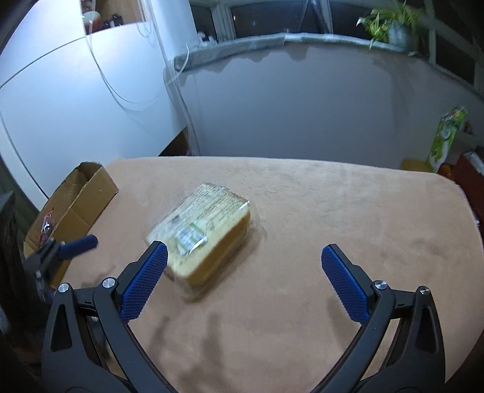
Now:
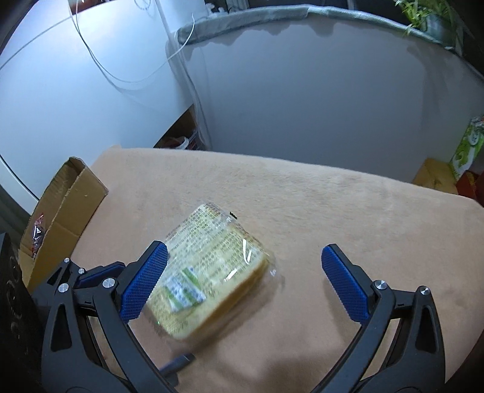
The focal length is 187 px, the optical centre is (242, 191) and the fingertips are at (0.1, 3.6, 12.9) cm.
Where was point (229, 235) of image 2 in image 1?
[223, 196]
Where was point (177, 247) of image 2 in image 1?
[185, 210]
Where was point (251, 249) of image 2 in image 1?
[240, 202]
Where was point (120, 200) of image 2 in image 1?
[129, 194]
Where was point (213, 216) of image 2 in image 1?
[212, 188]
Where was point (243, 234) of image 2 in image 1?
[233, 194]
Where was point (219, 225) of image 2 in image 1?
[216, 193]
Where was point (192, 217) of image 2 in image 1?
[196, 191]
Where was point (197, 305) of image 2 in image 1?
[200, 246]
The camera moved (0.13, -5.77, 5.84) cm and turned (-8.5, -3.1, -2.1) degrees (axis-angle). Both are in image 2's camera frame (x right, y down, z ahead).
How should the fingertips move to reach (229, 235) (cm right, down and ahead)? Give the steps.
Same point in image 1: (223, 196)
Lens distortion: small
Corrected for the turn = (223, 196) rotated by (8.5, 3.1, 2.1) degrees = (233, 168)
Shift in y = 168 - 235 = -67 px
Pixels from centre = 168 - 191 = -23 px
Depth = (focal length × move down - pixels from centre × move ahead) / shift = (187 × (-5.77) - (-23) × 5.84) / (-67) = (-1078.99 - (-134.32)) / (-67) = -944.67 / (-67) = 14.1 cm
Right of the camera = (x - centre x) × depth / focal length = (229 - 242) × 14.1 / 187 = -1.0 cm
Down from the camera = (y - centre y) × depth / focal length = (235 - 191) × 14.1 / 187 = 3.3 cm
Offset = (right, down, depth) - fingertips = (-1.0, 3.3, 14.1) - (0.1, 3.6, 12.9) = (-1.1, -0.3, 1.2) cm
If I closed now, would that point be between the fingertips? maybe
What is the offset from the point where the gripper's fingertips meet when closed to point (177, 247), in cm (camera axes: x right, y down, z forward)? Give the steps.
Same point in image 1: (185, 210)
Lens distortion: small
Corrected for the turn = (185, 210) rotated by (8.5, 3.1, 2.1) degrees = (196, 180)
Shift in y = 180 - 247 = -67 px
Pixels from centre = 180 - 191 = -11 px
Depth = (focal length × move down - pixels from centre × move ahead) / shift = (187 × (-5.77) - (-11) × 5.84) / (-67) = (-1078.99 - (-64.24)) / (-67) = -1014.75 / (-67) = 15.1 cm
Right of the camera ≈ -5.8 cm
Down from the camera ≈ 5.0 cm
Offset = (right, down, depth) - fingertips = (-5.8, 5.0, 15.1) - (0.1, 3.6, 12.9) = (-5.9, 1.4, 2.2) cm
If I closed now, would that point be between the fingertips? no
